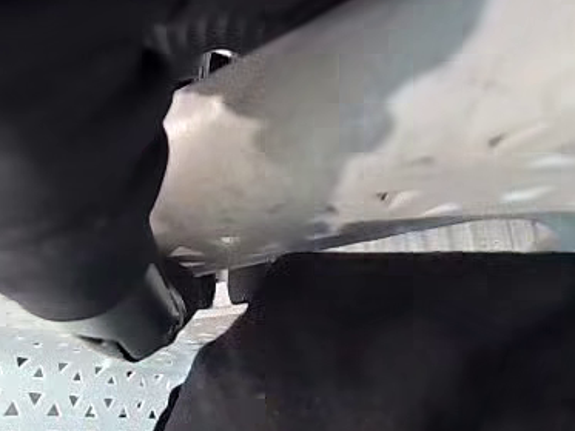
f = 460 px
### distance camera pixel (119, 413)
0.226 m

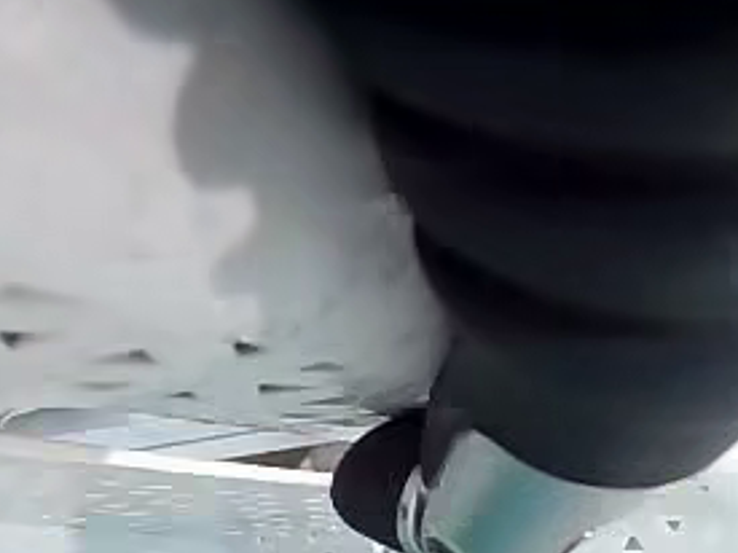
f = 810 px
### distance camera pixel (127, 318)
0.072 m

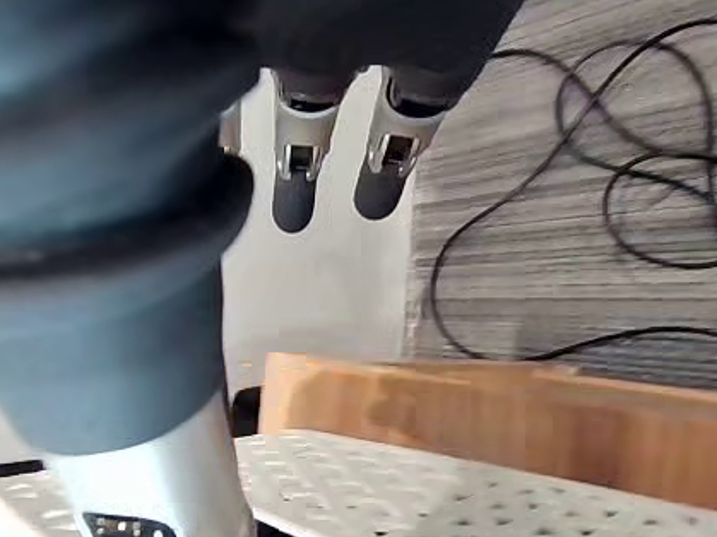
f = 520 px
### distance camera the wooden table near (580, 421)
0.209 m

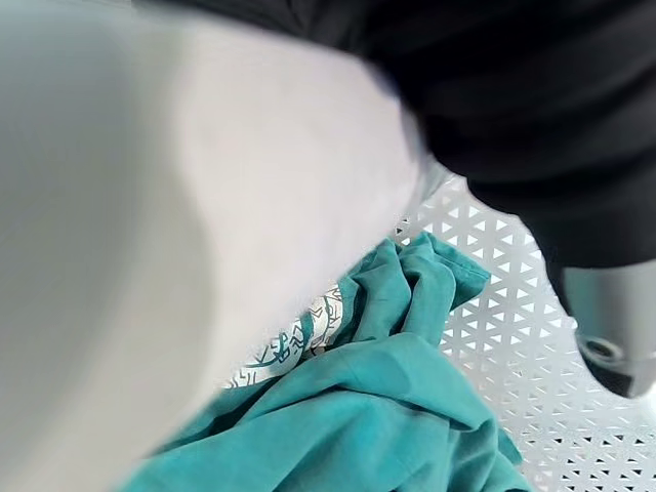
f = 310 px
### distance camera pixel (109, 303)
0.040 m

